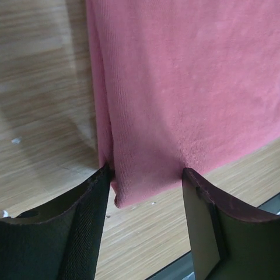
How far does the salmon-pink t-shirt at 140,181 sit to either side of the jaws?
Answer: Left 0.4 centimetres.
